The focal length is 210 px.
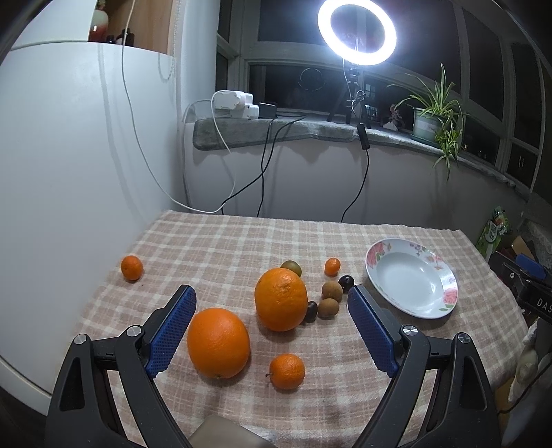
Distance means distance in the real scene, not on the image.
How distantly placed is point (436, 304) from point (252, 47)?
4.515 ft

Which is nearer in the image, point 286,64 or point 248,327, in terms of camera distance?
point 248,327

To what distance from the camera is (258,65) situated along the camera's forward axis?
99.1 cm

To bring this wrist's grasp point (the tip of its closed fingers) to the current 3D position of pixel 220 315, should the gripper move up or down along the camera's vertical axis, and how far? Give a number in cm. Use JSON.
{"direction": "down", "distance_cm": 5.0}

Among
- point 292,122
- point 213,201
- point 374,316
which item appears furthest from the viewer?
point 213,201

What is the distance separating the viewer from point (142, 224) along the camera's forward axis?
393 mm

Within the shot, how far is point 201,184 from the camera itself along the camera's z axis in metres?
0.591

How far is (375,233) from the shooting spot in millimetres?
422

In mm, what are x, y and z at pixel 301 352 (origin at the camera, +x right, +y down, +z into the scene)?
(33, 140, 210)

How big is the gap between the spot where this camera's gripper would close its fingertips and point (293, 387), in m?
0.125

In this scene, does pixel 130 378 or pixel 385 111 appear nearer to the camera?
pixel 130 378

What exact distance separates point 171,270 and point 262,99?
1189mm

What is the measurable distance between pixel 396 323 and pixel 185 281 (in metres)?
0.288

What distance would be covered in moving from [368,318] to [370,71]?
137.8cm

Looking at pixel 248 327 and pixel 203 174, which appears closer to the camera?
pixel 248 327

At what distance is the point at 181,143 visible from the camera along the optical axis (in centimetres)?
51.4

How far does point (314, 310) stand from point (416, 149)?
53.5cm

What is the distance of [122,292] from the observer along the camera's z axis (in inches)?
10.20

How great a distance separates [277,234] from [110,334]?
332 millimetres

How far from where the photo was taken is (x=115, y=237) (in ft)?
1.008

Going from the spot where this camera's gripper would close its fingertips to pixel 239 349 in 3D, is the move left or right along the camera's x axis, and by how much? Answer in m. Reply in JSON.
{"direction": "left", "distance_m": 0.030}

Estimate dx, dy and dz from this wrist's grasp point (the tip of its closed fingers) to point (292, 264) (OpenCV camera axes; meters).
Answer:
(0.029, 0.016, 0.171)

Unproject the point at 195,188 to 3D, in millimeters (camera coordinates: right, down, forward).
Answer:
(-229, -121, 598)

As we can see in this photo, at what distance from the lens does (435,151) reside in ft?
1.507

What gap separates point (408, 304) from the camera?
0.835 ft

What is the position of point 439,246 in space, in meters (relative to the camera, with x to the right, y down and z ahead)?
(0.389, 0.042, 0.380)

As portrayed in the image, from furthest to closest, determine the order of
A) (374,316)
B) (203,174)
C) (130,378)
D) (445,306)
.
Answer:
(203,174), (445,306), (374,316), (130,378)
